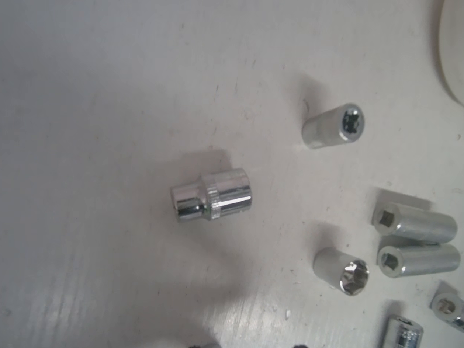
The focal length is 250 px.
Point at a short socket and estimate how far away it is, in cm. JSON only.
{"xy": [343, 271], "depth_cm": 11.4}
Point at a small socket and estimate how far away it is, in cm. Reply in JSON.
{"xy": [451, 309], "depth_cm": 15.9}
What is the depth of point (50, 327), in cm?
9.4
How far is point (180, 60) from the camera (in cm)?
9.5
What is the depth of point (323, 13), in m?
0.113
